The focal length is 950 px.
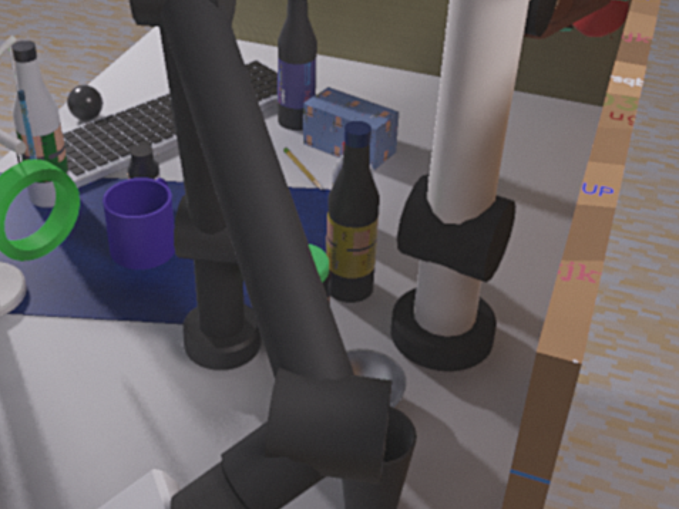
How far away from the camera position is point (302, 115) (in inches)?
57.66

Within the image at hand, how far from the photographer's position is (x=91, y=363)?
1.07 meters

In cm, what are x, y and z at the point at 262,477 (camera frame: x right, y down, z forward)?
(-4.9, 14.1, 60.5)

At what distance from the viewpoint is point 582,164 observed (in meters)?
1.43

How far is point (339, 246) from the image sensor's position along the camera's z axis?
1119mm

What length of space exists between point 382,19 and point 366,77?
0.328ft

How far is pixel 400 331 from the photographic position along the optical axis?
1.09 m

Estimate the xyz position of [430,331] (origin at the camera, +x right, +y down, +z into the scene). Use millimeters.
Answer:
(102, 87, 1086)

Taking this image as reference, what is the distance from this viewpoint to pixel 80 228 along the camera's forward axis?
126.5 cm

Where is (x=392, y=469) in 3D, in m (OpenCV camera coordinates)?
(0.046, 0.191, 0.855)

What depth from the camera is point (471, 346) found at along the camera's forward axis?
42.18 inches

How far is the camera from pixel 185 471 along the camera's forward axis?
37.95 inches

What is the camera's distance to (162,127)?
144.0 centimetres
